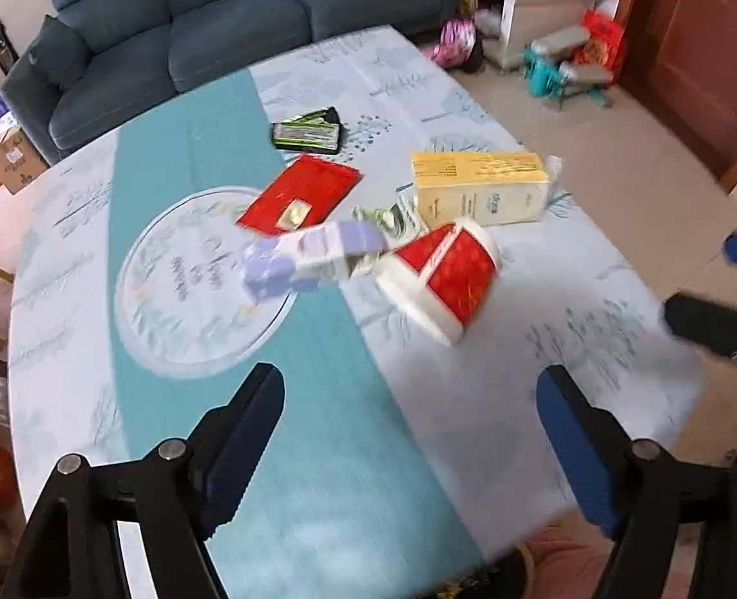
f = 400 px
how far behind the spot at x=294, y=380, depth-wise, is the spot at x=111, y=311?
Roughly 57 mm

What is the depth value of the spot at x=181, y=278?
Roughly 363 mm

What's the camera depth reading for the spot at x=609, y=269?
Roughly 307 mm

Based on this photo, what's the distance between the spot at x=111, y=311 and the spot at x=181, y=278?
Roughly 92 mm

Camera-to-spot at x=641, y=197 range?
Roughly 1117 mm

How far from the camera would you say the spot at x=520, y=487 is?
Roughly 238 mm

